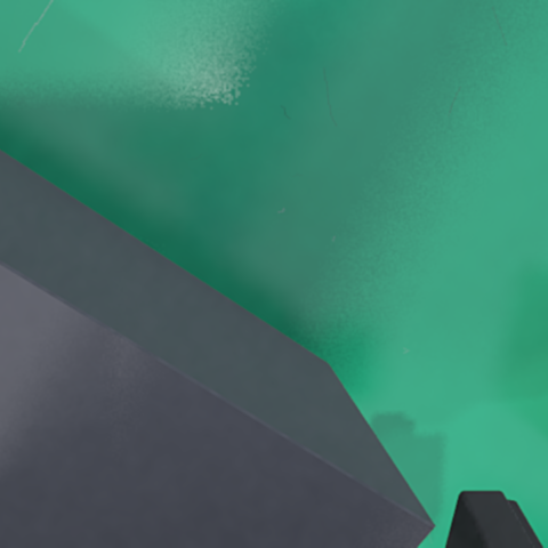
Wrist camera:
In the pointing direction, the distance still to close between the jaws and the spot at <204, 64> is fifty-two millimetres.
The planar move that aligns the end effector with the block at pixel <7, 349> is nineteen millimetres left and fifty-three millimetres up.
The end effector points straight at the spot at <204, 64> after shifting four millimetres right and seventy-nine millimetres up.
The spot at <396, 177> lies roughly eighty-eight millimetres from the fingertips.
